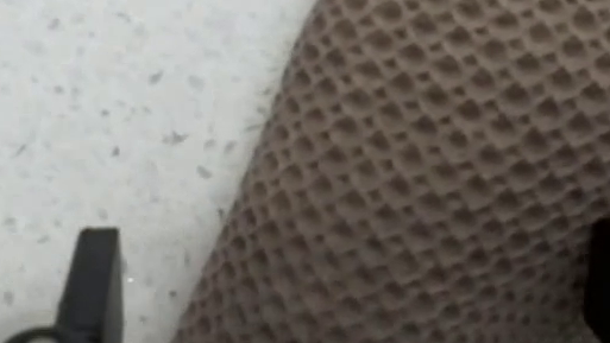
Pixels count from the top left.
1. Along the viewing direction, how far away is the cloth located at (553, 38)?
15.2 centimeters
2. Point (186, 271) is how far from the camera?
18.9 centimeters
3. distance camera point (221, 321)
16.4 centimeters
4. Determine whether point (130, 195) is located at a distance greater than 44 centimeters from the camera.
no
